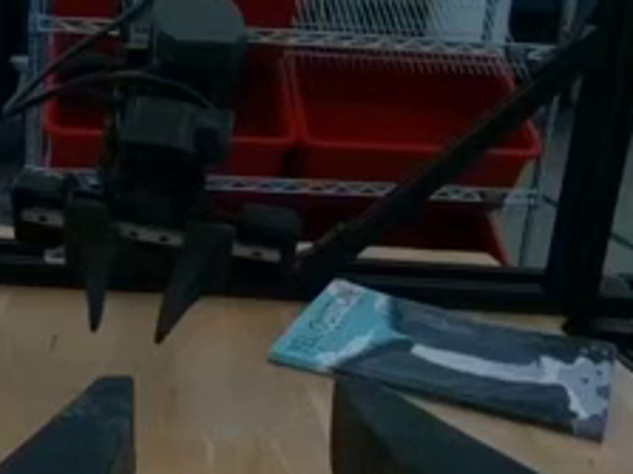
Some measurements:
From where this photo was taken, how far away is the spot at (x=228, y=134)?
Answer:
56.2 cm
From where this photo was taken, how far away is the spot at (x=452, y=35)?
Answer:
229.9 cm
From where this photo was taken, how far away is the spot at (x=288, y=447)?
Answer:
51.4 cm
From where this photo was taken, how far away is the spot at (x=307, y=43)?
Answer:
212.8 cm
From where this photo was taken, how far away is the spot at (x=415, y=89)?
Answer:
226.0 cm
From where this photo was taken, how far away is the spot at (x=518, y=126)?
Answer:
80.4 cm
